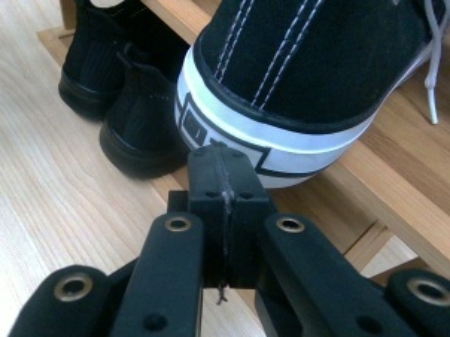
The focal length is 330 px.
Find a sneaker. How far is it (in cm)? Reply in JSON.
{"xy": [124, 23], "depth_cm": 30.5}
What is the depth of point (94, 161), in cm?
34.3
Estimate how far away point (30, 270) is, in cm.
27.3
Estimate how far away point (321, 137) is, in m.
0.133
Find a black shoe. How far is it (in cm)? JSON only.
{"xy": [142, 145], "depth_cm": 29.3}
